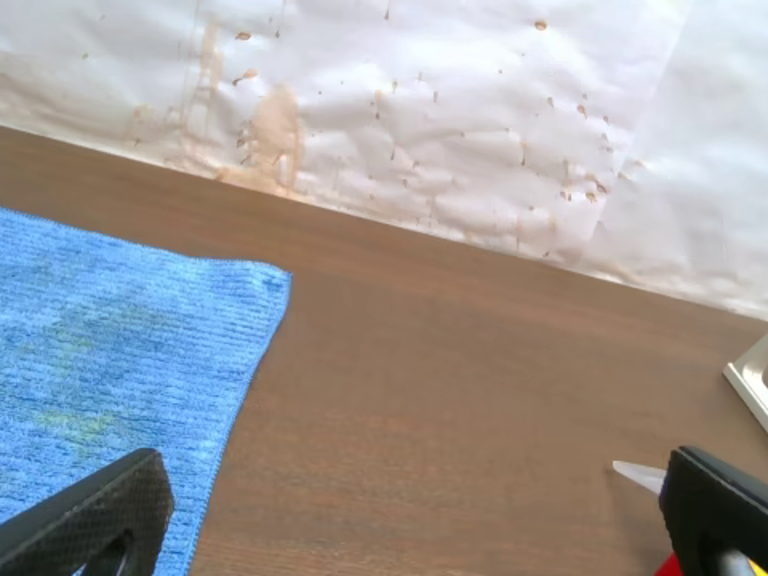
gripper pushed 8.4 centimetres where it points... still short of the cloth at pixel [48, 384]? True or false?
True
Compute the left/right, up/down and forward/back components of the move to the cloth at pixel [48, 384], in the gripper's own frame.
Left by 21.6 centimetres, then down by 10.7 centimetres, then forward by 15.7 centimetres
